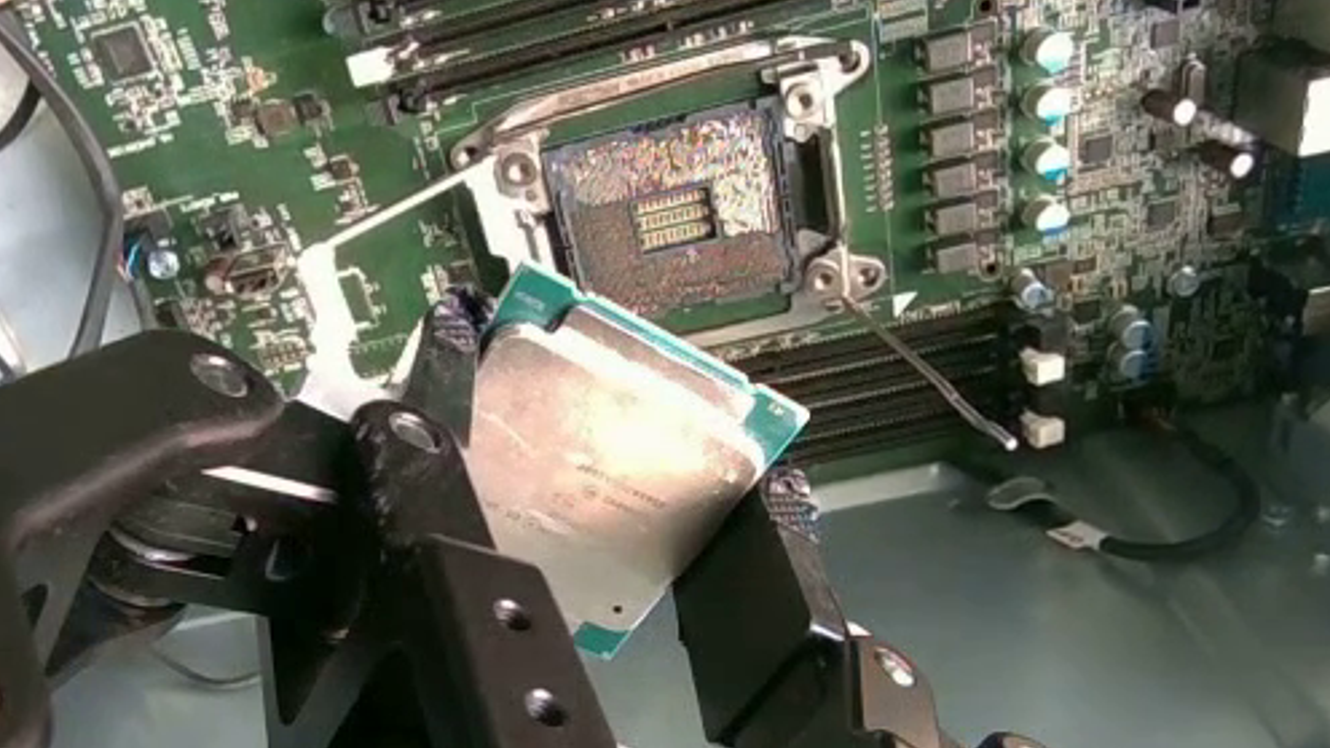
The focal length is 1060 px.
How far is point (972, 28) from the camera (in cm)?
24.6
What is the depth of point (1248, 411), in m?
0.294
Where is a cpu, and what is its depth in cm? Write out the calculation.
Location: (615, 443)
Endpoints: (482, 351), (705, 537)
Apparent size = sqrt((705 - 482)^2 + (537 - 351)^2) = 290 px
Physical size ≈ 4.1 cm
Depth = focal length * physical size / apparent size = 1060 * 4.1 / 290 = 15.0 cm
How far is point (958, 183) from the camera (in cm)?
26.2
